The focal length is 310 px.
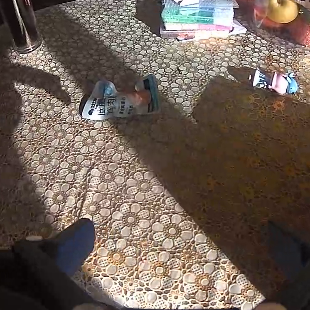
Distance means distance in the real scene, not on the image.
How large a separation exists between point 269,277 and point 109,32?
532 millimetres

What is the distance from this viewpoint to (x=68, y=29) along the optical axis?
0.623 meters

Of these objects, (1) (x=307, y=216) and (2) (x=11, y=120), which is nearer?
(1) (x=307, y=216)

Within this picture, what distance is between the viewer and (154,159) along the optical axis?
397 millimetres

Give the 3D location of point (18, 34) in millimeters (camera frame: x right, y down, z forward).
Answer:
(-282, -240, 552)

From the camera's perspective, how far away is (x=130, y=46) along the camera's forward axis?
1.828 feet

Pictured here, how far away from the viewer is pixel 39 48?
0.588 metres

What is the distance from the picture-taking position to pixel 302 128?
40.6 centimetres

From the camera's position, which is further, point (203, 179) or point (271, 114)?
point (271, 114)

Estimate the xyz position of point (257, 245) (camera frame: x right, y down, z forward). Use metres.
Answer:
(0.110, 0.100, 0.315)

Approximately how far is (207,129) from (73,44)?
0.341m

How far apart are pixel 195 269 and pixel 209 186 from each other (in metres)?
0.103

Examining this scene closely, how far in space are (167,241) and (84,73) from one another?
1.092ft

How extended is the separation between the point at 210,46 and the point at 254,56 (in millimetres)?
83

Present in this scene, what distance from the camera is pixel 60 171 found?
15.61 inches

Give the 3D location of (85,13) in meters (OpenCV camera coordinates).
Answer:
(-0.168, -0.331, 0.664)

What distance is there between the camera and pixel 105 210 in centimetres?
35.8

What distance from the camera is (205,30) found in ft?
1.784

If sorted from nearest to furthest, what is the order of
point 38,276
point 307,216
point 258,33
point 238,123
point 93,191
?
point 38,276 → point 307,216 → point 93,191 → point 238,123 → point 258,33

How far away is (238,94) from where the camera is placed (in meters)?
0.458

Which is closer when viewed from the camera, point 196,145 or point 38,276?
point 38,276

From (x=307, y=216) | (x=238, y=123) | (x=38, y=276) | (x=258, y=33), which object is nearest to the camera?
(x=38, y=276)

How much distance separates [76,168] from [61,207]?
0.190ft
